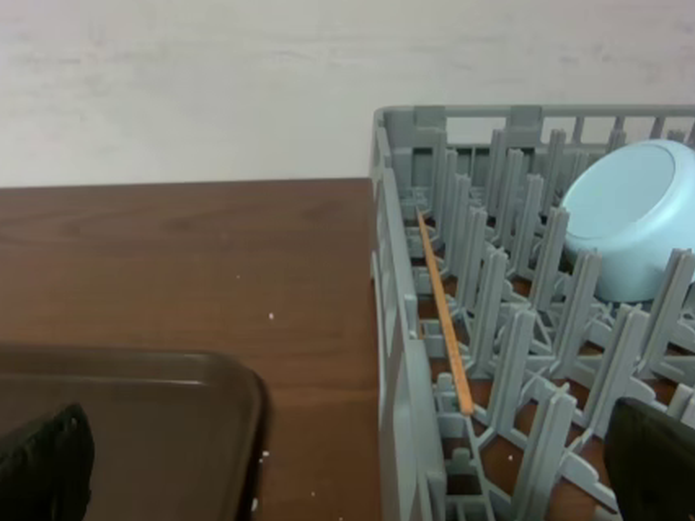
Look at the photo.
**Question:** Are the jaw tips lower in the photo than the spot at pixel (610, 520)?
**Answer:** no

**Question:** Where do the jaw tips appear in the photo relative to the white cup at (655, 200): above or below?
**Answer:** below

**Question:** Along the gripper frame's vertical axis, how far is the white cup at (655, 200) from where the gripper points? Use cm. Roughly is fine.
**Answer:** down by 3

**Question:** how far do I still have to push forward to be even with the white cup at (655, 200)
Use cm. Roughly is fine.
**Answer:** 24

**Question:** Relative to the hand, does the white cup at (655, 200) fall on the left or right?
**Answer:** right

